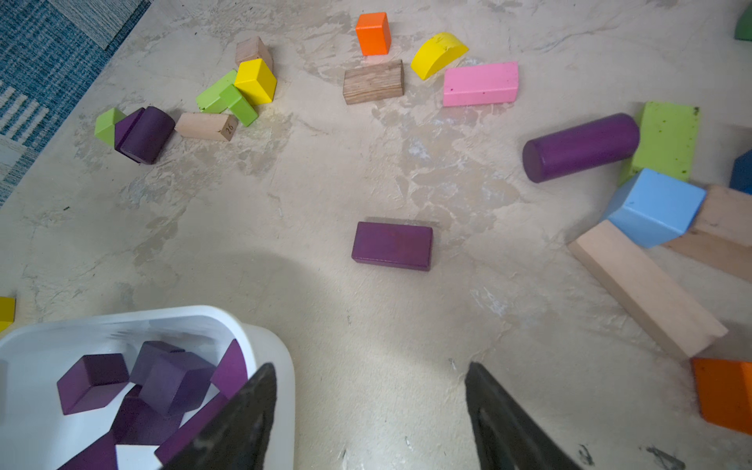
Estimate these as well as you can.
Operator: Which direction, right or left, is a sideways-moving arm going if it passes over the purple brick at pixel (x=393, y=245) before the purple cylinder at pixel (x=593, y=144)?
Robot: right
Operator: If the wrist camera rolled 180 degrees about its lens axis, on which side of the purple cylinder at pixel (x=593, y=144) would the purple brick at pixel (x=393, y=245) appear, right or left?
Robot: right
